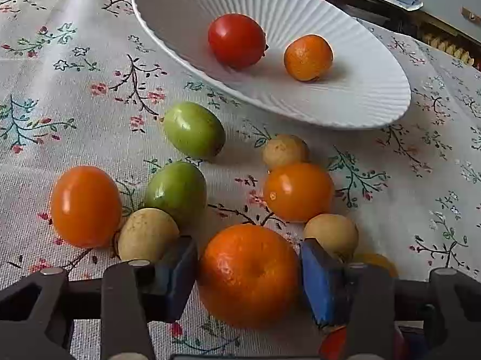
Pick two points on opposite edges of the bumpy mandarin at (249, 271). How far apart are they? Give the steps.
Real size ~ 3.6 cm
Opposite edges: (249, 223), (249, 328)
Size in the image = 328 - 223 = 105 px
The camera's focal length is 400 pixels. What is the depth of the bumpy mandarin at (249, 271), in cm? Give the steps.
Depth = focal length * real size / size in the image = 400 * 3.6 / 105 = 13.7 cm
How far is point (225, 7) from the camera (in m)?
0.312
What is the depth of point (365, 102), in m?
0.264
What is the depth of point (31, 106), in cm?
19.5
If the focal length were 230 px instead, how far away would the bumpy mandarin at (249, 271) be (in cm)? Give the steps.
Depth = focal length * real size / size in the image = 230 * 3.6 / 105 = 7.9 cm
